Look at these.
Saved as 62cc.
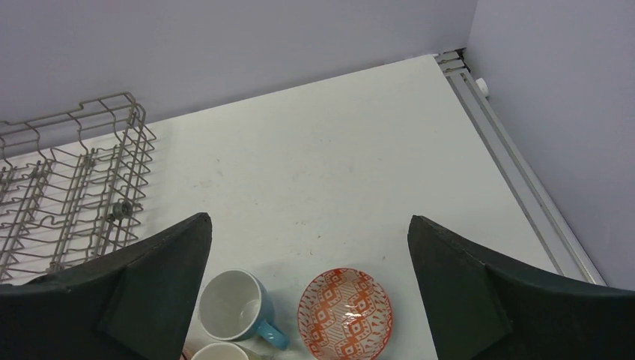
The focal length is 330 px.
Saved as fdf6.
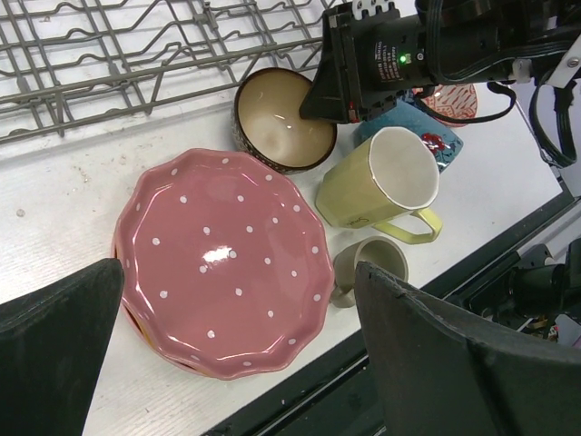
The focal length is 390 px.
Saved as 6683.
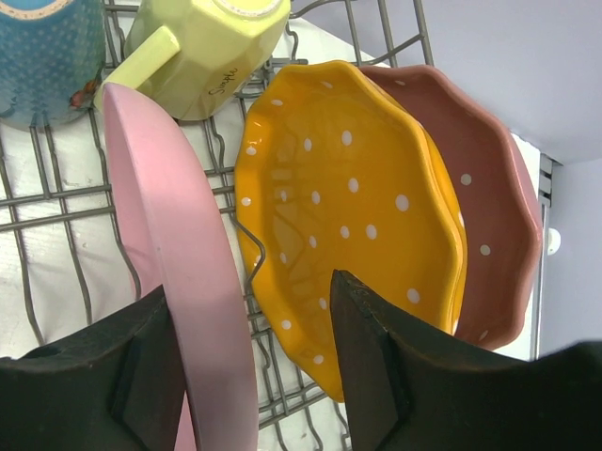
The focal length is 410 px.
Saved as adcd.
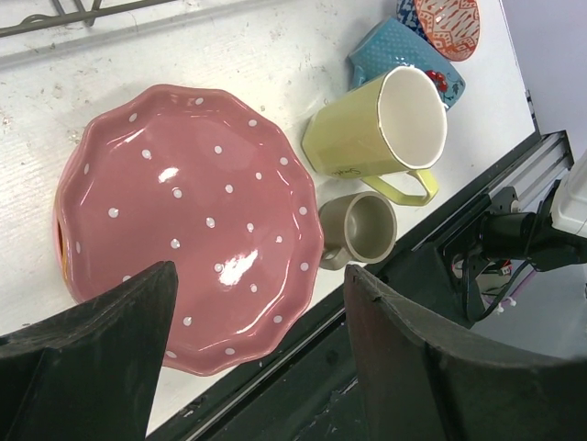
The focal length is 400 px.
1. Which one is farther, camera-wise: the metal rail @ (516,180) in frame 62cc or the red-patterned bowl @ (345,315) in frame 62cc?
metal rail
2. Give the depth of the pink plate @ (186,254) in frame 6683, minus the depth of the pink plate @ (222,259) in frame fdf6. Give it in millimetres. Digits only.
-226
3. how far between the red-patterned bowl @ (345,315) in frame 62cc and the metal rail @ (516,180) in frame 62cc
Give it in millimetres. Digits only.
347
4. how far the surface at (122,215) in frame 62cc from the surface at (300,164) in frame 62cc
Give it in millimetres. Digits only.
307
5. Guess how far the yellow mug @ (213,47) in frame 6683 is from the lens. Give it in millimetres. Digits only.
210
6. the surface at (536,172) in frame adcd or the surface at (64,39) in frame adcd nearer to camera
surface at (64,39) in frame adcd
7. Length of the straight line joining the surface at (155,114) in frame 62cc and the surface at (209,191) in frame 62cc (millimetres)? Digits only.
267
